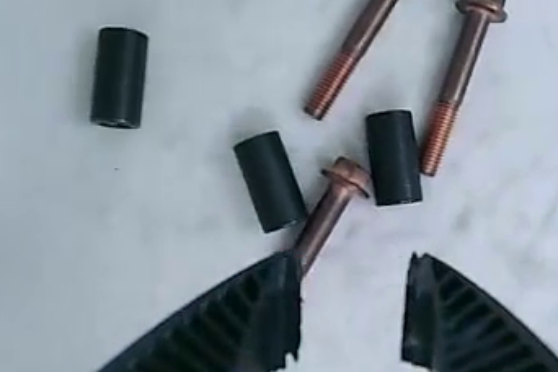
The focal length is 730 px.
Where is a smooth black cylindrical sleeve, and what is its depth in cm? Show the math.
Location: (389, 129)
Endpoints: (388, 112), (399, 202)
Size in pixels = sqrt((399 - 388)^2 + (202 - 112)^2) = 91 px
True size ≈ 3.3 cm
Depth = focal length * true size / size in pixels = 730 * 3.3 / 91 = 26.5 cm
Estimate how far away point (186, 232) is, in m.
0.266
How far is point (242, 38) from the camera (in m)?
0.272
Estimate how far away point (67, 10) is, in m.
0.265
